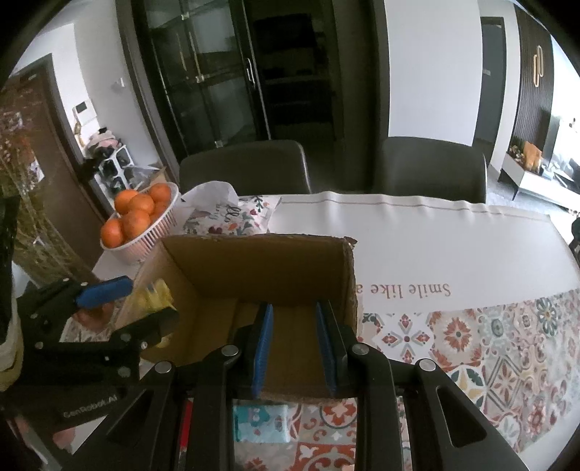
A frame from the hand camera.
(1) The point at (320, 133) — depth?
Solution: 135.1 centimeters
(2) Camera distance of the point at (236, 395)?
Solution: 6.5 centimeters
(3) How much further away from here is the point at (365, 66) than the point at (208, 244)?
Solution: 70.6 centimeters
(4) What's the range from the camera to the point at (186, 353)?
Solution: 28.6 centimeters
